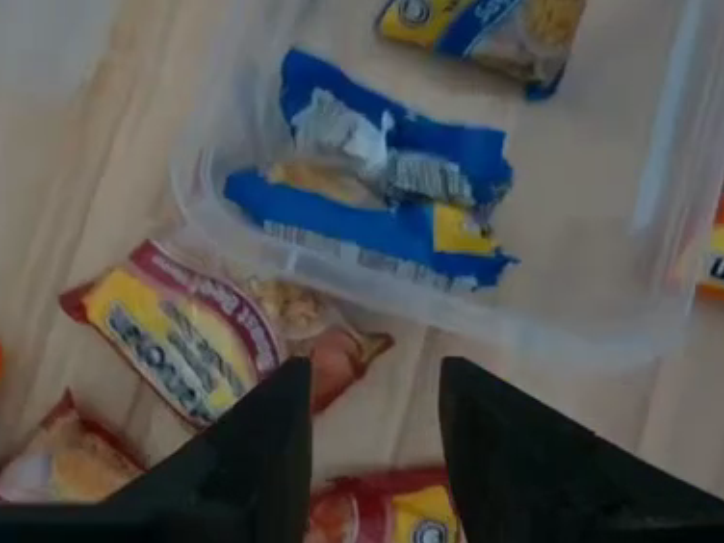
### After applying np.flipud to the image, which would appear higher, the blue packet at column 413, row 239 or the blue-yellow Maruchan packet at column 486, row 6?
the blue packet

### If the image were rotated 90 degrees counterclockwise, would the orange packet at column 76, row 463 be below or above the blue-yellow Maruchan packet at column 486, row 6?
below

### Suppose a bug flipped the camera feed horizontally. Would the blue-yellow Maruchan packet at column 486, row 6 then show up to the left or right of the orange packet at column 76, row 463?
left

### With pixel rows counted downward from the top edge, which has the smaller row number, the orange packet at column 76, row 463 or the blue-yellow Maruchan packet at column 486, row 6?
the blue-yellow Maruchan packet

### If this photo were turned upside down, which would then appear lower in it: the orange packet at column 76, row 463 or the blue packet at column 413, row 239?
the blue packet

